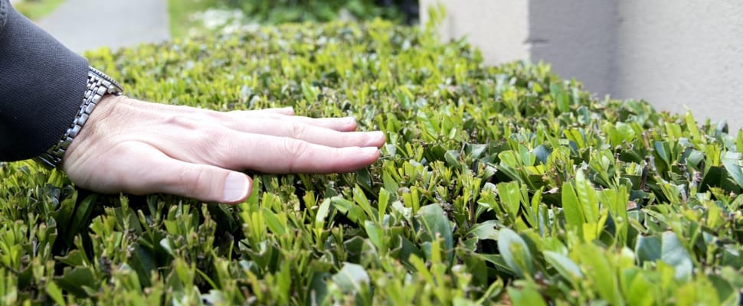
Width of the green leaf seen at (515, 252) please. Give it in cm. 1.3
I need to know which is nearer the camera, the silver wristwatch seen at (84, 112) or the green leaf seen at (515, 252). green leaf
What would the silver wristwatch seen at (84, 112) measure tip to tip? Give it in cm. 6.6
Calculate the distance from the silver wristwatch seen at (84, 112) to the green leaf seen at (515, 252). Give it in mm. 286
